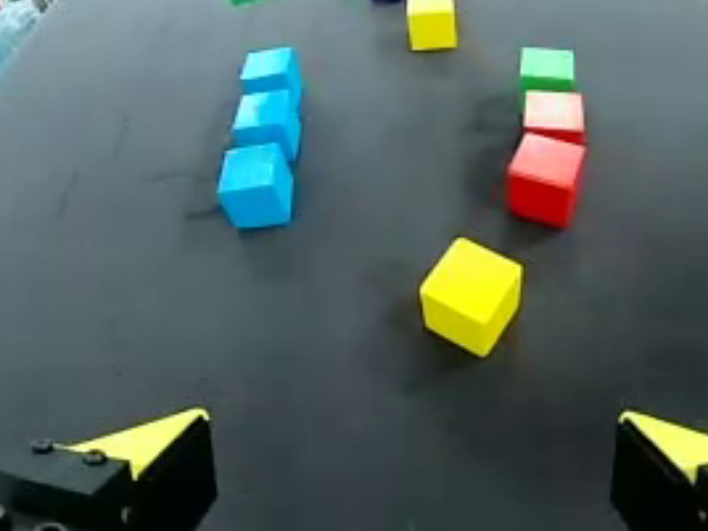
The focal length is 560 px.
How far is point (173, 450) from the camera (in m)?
0.089
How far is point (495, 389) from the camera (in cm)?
21.7
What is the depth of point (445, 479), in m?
0.195
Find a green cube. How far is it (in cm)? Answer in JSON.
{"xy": [548, 67], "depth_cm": 29.7}
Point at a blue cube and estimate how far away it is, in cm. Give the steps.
Pixel: (254, 191)
Opposite edges: (256, 146), (256, 228)
Span in pixels = 228 - 146 = 82 px
True span ≈ 4.2 cm
Distance from the camera = focal length × true span / span in pixels = 560 × 4.2 / 82 = 28.7 cm
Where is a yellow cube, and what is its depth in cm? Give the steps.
Pixel: (471, 291)
Opposite edges: (447, 339), (493, 253)
Span in pixels = √((493 - 447)² + (339 - 253)²) = 98 px
True span ≈ 4.0 cm
Distance from the camera = focal length × true span / span in pixels = 560 × 4.0 / 98 = 22.9 cm
